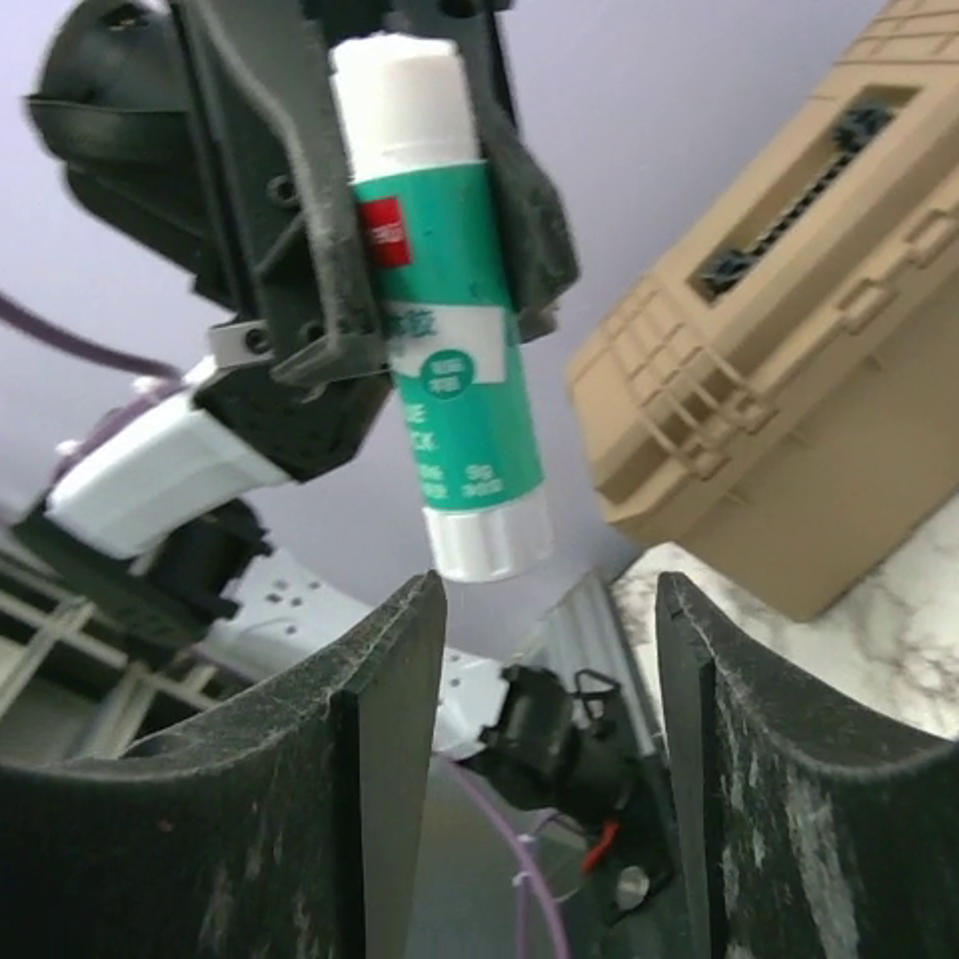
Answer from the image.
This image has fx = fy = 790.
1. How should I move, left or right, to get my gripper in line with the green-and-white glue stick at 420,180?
The green-and-white glue stick at 420,180? left.
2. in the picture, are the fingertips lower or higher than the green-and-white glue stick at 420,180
The fingertips are lower in the picture.
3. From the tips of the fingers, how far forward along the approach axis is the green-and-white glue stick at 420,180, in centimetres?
That'd be 1.2 cm.
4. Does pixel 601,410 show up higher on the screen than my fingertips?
Yes.
